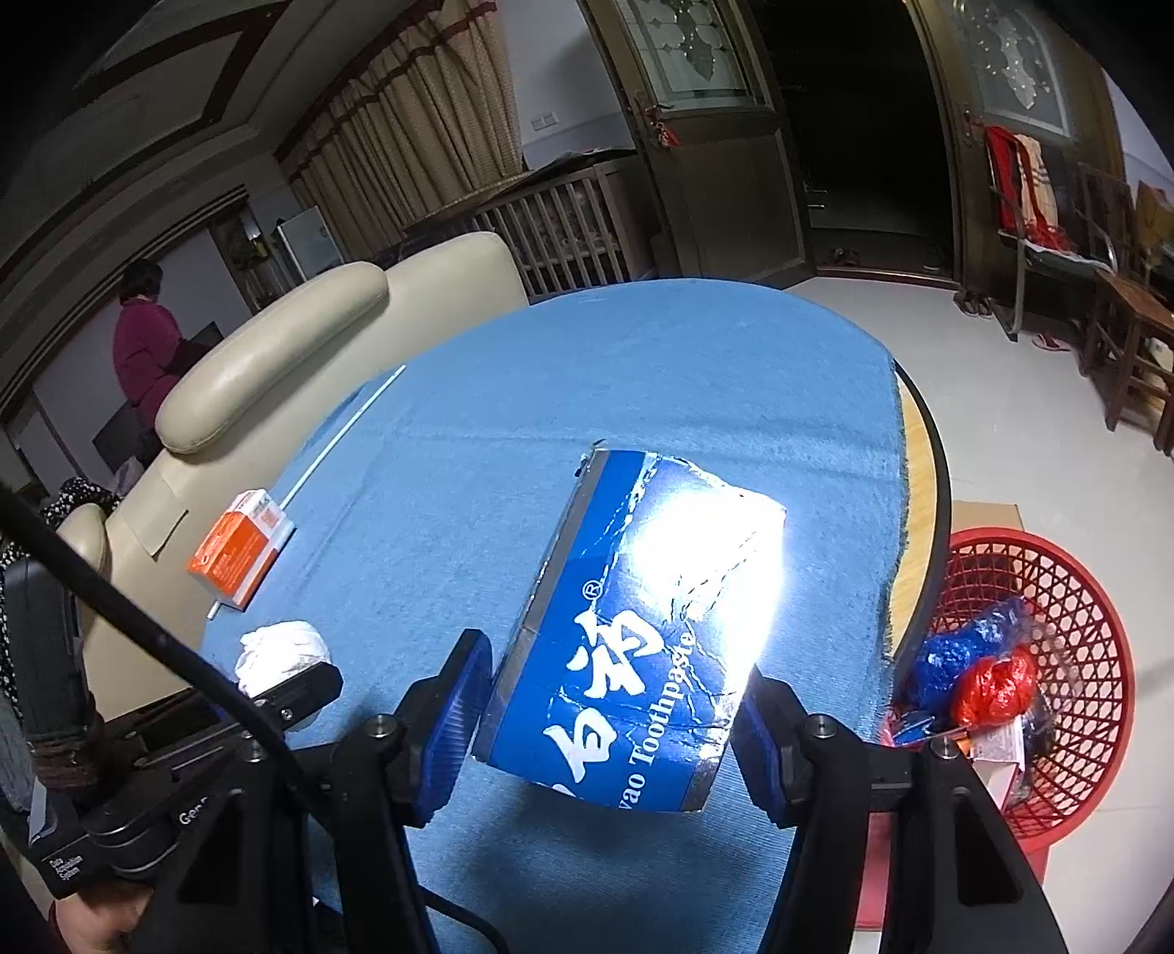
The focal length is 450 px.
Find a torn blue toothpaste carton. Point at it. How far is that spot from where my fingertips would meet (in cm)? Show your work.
Where the fingertips would meet: pixel (597, 641), depth: about 12.9 cm
Torn blue toothpaste carton: pixel (646, 624), depth: about 10.0 cm
Forward = object depth - fingertip depth = 10.0 - 12.9 = -2.9 cm
Right of the fingertips: about 1.1 cm
Down from the fingertips: about -1.2 cm
Distance = sqrt(forward^2 + right^2 + down^2) = sqrt((-2.9)^2 + 1.1^2 + (-1.2)^2) = 3.3 cm
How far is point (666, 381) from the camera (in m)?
0.426
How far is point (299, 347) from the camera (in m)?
0.615
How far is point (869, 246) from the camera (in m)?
2.262
